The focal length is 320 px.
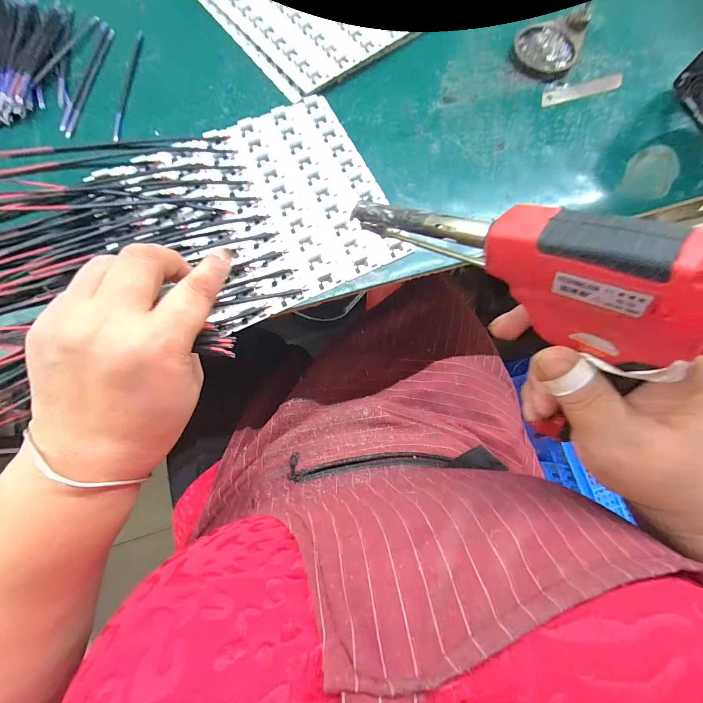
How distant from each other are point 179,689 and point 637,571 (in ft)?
0.633

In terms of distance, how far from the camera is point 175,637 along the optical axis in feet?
0.439

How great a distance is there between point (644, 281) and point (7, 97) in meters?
0.521

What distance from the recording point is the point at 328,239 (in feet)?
0.933

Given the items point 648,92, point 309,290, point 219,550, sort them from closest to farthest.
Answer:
point 219,550 < point 309,290 < point 648,92

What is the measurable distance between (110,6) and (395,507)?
0.593 m

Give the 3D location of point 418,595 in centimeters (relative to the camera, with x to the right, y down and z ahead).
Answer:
(2.9, 10.6, 13.8)

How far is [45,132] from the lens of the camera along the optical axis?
0.310 m

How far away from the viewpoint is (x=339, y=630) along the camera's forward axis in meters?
0.127

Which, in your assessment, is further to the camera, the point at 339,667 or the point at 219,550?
the point at 219,550

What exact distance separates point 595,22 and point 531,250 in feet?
1.499

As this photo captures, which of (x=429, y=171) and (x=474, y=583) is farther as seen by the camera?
(x=429, y=171)

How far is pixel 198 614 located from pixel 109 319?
0.143 meters

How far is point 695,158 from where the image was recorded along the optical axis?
0.347 metres

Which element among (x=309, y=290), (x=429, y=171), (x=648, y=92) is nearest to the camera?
(x=309, y=290)

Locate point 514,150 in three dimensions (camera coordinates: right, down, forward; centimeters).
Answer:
(16.4, -20.1, 31.7)

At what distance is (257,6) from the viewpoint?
342mm

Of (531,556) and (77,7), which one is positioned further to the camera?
(77,7)

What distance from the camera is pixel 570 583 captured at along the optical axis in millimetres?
135

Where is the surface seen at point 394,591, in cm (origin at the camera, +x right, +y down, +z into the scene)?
(1.9, 10.7, 14.1)

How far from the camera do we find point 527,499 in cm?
17.7

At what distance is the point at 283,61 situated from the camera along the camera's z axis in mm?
330

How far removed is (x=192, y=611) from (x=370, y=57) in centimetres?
47.7
